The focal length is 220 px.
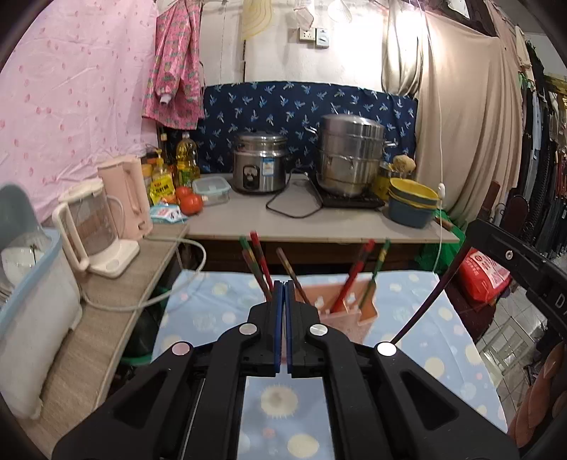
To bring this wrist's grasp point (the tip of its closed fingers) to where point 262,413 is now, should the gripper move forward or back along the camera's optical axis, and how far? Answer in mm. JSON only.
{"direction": "forward", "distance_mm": 127}

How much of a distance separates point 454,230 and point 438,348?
929mm

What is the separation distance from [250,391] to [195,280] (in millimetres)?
317

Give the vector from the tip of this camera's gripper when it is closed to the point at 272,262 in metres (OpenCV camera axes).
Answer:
(-0.046, 0.095, 0.725)

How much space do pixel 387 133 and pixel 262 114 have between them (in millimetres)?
682

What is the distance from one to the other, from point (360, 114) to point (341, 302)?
104.2 cm

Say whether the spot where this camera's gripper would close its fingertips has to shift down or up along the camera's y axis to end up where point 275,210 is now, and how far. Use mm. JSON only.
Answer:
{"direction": "up", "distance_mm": 105}

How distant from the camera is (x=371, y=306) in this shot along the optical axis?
347 millimetres

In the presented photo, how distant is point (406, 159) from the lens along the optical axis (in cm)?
87.6

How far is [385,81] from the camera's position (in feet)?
3.190

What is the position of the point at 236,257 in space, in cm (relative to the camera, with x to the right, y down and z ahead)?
(-18.7, 11.0, 84.9)

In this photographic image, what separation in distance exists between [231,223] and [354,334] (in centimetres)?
54.2

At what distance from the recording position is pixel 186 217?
0.740m

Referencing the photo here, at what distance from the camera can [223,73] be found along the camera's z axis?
95.7 cm

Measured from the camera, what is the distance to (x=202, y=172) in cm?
121.6

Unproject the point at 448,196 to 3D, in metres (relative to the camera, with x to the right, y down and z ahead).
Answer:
(1.004, -0.203, 1.038)

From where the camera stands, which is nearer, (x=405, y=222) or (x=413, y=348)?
(x=413, y=348)

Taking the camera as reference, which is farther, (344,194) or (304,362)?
(344,194)

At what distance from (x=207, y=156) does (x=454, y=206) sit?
1576 mm

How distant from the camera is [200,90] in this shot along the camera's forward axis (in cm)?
85.0

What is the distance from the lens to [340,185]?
834 mm

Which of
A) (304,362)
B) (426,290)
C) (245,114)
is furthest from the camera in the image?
(245,114)

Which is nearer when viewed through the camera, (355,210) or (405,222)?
(405,222)

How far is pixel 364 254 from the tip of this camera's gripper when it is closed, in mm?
232

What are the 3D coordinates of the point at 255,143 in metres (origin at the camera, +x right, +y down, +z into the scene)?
(-0.114, -0.347, 0.828)

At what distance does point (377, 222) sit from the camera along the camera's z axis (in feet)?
2.604

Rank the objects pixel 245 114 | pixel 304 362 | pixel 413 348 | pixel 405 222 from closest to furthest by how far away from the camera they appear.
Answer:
pixel 304 362, pixel 413 348, pixel 405 222, pixel 245 114
